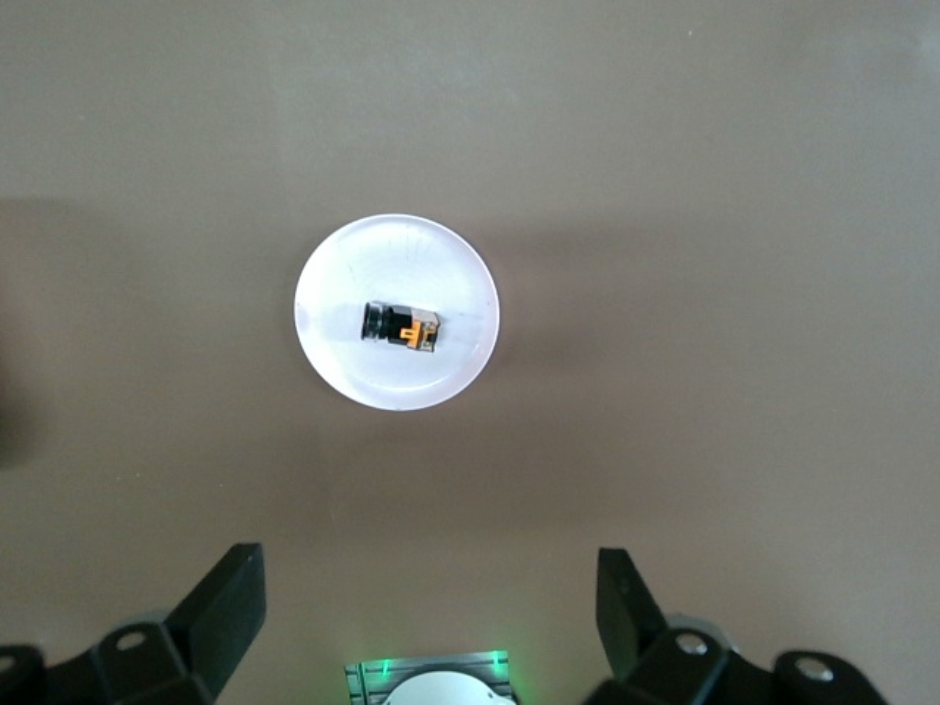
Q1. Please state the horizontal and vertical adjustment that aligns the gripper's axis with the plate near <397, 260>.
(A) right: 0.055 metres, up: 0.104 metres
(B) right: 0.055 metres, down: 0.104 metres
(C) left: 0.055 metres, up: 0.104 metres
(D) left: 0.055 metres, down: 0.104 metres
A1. C

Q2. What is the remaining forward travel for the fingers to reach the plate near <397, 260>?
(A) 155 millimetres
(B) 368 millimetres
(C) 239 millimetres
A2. B

